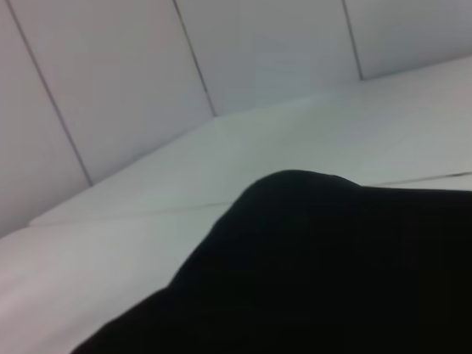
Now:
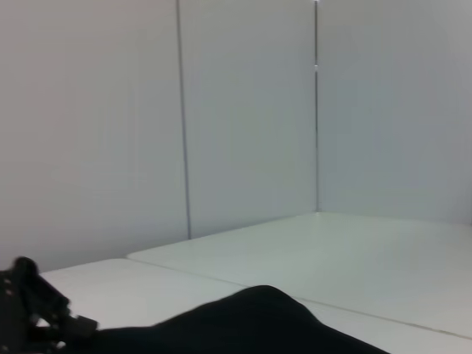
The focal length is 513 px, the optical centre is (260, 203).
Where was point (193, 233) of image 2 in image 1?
[92, 177]
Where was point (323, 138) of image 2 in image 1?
[195, 38]
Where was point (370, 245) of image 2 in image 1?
[268, 131]
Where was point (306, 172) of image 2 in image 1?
[190, 79]
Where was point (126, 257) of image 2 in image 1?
[27, 225]
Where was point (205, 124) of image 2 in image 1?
[61, 59]
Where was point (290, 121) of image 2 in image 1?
[154, 30]
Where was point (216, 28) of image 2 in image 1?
out of view
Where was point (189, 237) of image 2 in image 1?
[90, 183]
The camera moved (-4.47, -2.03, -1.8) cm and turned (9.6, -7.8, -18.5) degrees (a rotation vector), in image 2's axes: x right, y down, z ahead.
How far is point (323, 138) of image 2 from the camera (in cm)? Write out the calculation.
In image 1: (195, 38)
Lens distortion: small
Corrected for the turn = (195, 38) rotated by (-9.6, 7.8, 18.5) degrees = (305, 127)
Shift in x = 305 - 323 = -18 px
Pixels from centre = 305 - 260 = 45 px
Depth = (focal length × move right - pixels from centre × move ahead) / shift = (513 × (-4.47) - 45 × (-1.8)) / (-18) = (-2293.11 - (-81)) / (-18) = -2212.11 / (-18) = 122.9 cm
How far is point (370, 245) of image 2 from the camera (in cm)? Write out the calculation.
In image 1: (268, 131)
Lens distortion: small
Corrected for the turn = (268, 131) rotated by (-9.6, 7.8, 18.5) degrees = (346, 233)
Shift in x = 346 - 370 = -24 px
Pixels from centre = 346 - 260 = 86 px
Depth = (focal length × move right - pixels from centre × move ahead) / shift = (513 × (-4.47) - 86 × (-1.8)) / (-24) = (-2293.11 - (-154.8)) / (-24) = -2138.31 / (-24) = 89.1 cm
